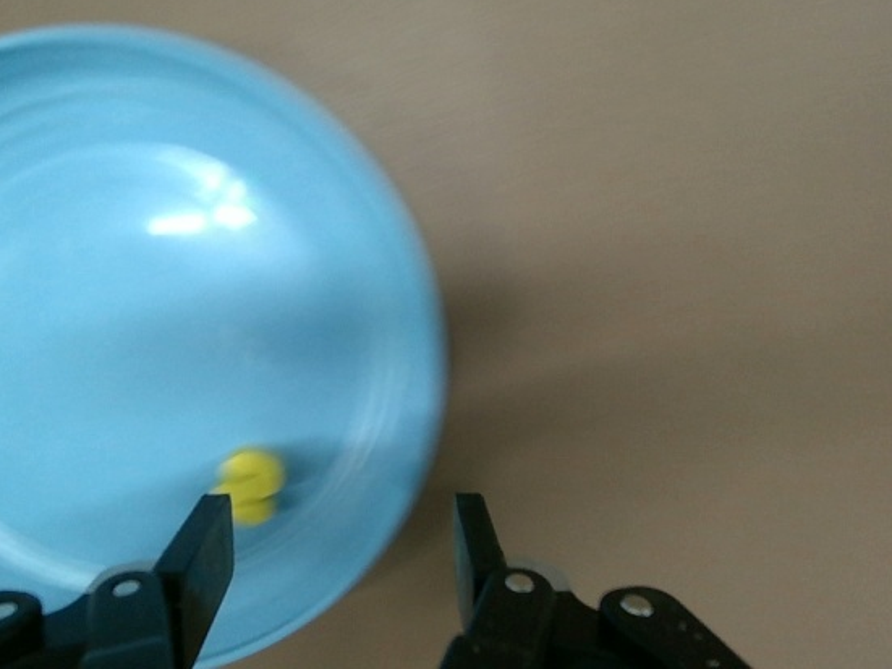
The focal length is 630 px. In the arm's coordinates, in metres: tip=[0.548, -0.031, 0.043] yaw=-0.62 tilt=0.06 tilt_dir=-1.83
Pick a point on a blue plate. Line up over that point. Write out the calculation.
Blue plate: pixel (140, 268)
Where the gripper would land: (346, 461)
Error right in the picture ≈ -0.065 m
Error up in the picture ≈ 0.065 m
Picture right, in the arm's axes = (cos(yaw), sin(yaw)) = (cos(-0.62), sin(-0.62)) = (0.814, -0.581)
Picture up, in the arm's axes = (-sin(yaw), cos(yaw)) = (0.581, 0.814)
Move = error right · picture right + error up · picture up = -0.065 · (0.814, -0.581) + 0.065 · (0.581, 0.814) = (-0.015, 0.091) m
Goal = tip + move = (0.548, -0.031) + (-0.015, 0.091) = (0.533, 0.060) m
Distance to move = √((-0.015)² + 0.091²) = 0.092 m
Already lined up (within 0.02 m)? 0.092 ≥ 0.02, so no
